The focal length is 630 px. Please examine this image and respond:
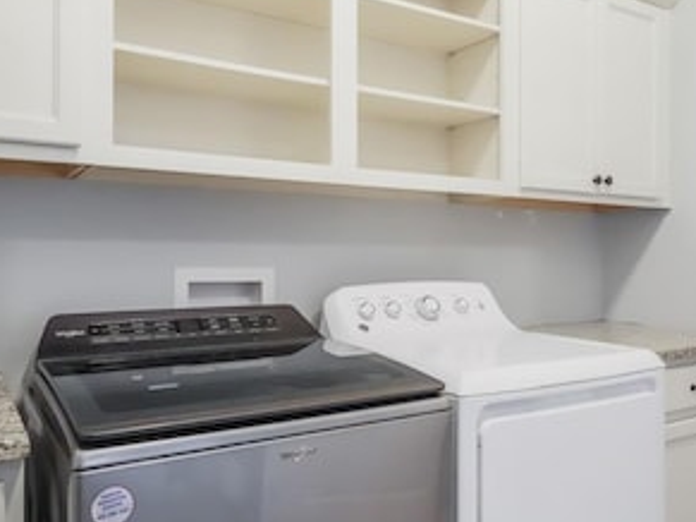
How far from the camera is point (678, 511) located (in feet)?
6.32

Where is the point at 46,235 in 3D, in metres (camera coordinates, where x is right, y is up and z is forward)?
(-0.75, 0.06, 1.60)

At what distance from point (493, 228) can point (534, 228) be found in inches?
8.4

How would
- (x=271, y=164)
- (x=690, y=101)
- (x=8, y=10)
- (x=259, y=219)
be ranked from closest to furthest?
(x=8, y=10), (x=271, y=164), (x=259, y=219), (x=690, y=101)

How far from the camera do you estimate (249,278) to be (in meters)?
1.86

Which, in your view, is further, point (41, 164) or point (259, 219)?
point (259, 219)

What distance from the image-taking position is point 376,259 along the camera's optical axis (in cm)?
211

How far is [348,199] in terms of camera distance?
2.05 meters

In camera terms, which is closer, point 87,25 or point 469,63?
point 87,25

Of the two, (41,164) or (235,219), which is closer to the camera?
(41,164)

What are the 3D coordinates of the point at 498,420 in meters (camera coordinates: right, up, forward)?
(0.33, -0.34, 1.36)

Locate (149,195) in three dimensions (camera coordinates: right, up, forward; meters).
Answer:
(-0.54, 0.18, 1.73)

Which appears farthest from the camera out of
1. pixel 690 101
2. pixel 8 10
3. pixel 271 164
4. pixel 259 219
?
pixel 690 101

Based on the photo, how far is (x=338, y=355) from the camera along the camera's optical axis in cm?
158

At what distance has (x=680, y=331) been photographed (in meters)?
2.30

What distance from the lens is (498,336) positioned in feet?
6.30

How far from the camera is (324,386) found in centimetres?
126

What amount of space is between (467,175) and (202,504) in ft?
4.77

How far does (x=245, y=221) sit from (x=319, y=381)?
28.3 inches

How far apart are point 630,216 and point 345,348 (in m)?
1.52

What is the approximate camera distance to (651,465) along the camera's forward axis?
1.61 metres

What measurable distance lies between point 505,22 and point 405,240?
0.78m

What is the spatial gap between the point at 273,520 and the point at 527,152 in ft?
4.63
